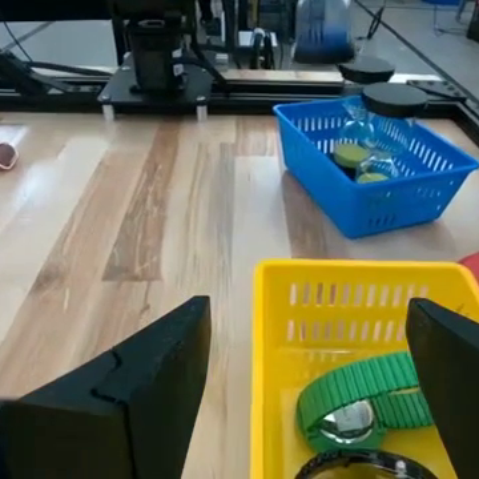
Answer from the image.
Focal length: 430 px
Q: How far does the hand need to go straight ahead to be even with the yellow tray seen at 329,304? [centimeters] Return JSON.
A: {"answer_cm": 11.5}
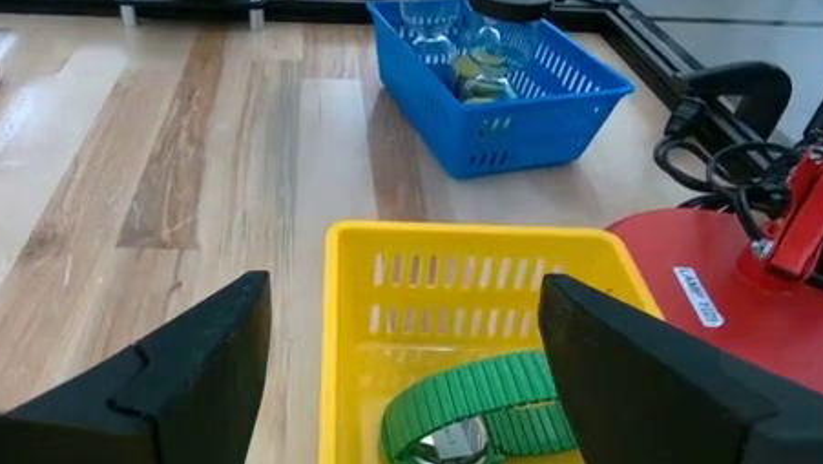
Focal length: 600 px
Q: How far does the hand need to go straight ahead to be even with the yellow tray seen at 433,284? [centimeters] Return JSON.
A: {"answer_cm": 11.5}
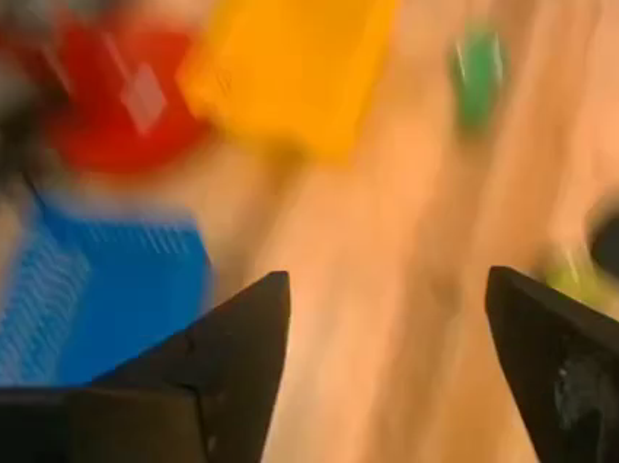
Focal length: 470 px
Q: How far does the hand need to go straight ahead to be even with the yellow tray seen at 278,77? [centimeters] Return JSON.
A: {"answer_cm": 27.7}
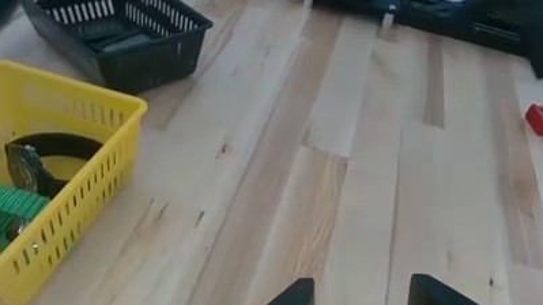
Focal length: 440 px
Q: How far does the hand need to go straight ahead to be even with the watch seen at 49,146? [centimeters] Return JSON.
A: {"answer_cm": 21.4}
